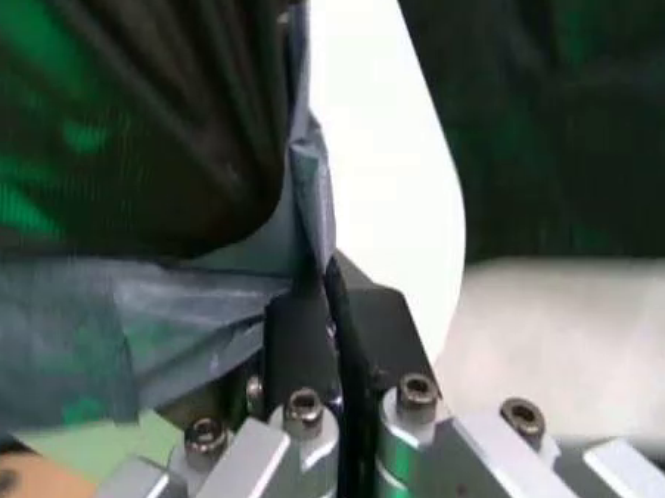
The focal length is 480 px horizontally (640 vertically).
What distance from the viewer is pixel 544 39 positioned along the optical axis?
1.176ft

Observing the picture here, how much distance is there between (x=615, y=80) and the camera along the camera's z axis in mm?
352

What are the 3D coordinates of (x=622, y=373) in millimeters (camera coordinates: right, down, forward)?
(251, 82, 447)

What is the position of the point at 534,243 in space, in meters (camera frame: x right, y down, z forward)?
(0.159, -0.003, 0.404)

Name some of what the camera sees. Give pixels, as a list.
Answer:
- garbage bag (28,332)

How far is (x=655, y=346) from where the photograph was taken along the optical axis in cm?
43.2

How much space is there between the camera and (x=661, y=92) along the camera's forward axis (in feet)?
1.132

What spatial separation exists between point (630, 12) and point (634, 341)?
0.209 m

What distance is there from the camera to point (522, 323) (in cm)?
46.3

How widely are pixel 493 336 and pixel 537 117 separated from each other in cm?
16.8

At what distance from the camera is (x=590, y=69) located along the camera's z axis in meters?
0.355

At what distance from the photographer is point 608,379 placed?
1.485 ft

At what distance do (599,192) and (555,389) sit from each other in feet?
0.530

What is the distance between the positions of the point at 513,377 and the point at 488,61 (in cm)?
23.2

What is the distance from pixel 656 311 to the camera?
0.424 metres
